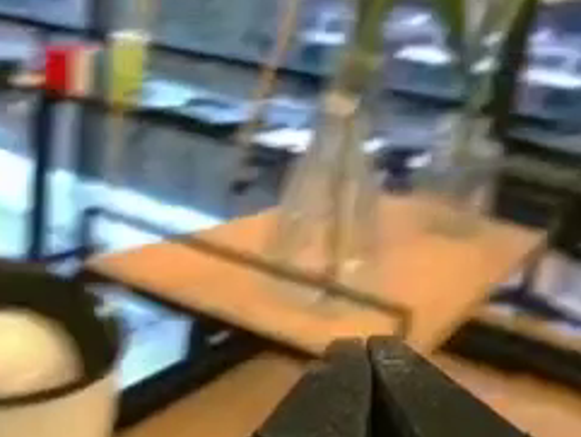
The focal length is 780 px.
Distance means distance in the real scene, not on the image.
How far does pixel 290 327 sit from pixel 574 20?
9.223 feet

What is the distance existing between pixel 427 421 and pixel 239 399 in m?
0.568

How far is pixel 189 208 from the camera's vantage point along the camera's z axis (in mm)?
3705

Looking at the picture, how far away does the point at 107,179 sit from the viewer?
386.2 centimetres

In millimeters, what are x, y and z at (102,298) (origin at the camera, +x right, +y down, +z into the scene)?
(-72, 31, 299)

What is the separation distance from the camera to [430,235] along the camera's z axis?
25.59 inches

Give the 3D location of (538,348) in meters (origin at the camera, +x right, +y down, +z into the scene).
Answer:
(0.253, 0.133, 0.796)

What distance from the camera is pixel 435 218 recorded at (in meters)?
0.689

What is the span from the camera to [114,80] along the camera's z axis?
2.460 metres

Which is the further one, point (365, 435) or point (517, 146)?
point (517, 146)

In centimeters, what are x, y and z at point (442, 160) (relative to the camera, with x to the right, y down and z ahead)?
(13.1, -5.0, 67.4)

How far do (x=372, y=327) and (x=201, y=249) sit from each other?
0.133m

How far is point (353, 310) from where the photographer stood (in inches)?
17.09

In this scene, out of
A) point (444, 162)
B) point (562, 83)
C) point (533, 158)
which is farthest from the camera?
point (562, 83)

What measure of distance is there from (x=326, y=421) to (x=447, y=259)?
52.5cm

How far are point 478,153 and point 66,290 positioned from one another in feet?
1.474

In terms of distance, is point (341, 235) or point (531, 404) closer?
point (341, 235)

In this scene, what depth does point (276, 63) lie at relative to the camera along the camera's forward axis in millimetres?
3561

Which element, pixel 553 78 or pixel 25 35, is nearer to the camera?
pixel 553 78

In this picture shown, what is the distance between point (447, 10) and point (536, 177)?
0.575 metres

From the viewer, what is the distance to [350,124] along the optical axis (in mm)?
430

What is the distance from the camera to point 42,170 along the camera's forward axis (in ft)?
10.113

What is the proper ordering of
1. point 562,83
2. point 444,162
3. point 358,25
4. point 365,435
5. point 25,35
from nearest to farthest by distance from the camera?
1. point 365,435
2. point 358,25
3. point 444,162
4. point 562,83
5. point 25,35
